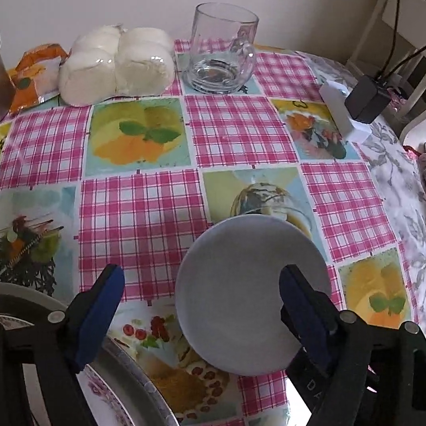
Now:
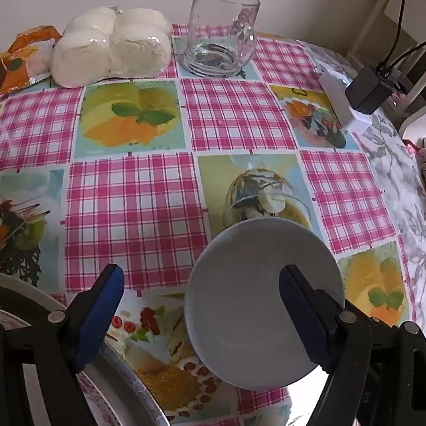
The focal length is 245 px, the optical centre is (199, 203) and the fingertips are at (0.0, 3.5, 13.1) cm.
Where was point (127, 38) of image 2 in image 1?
[131, 58]
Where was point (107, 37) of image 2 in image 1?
[112, 57]
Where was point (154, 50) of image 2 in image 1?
[158, 69]
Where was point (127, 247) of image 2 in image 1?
[137, 260]
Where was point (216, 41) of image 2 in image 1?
[218, 57]
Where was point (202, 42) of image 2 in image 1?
[204, 58]
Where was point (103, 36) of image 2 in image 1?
[108, 57]
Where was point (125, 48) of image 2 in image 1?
[129, 68]
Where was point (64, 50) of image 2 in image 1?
[71, 71]
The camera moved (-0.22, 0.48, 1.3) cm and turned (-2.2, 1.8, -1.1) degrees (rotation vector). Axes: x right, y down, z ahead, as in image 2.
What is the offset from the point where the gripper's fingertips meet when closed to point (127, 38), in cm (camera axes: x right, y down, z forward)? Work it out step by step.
In image 1: (131, 58)
Lens distortion: too large to triangulate
Estimated depth ~ 21.2 cm
Right of the camera ~ -7.8 cm
Down from the camera ~ -17.8 cm
Offset = (right, down, depth) - fingertips = (-7.8, -17.8, 21.2) - (0.0, 3.5, 13.1) = (-7.8, -21.3, 8.1) cm
Between the fingers? no
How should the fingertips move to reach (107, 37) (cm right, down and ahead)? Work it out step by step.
In image 1: (112, 57)
Lens distortion: too large to triangulate
Estimated depth ~ 21.2 cm
Right of the camera ~ -10.2 cm
Down from the camera ~ -18.3 cm
Offset = (right, down, depth) - fingertips = (-10.2, -18.3, 21.2) - (0.0, 3.5, 13.1) = (-10.2, -21.8, 8.1) cm
Between the fingers? no
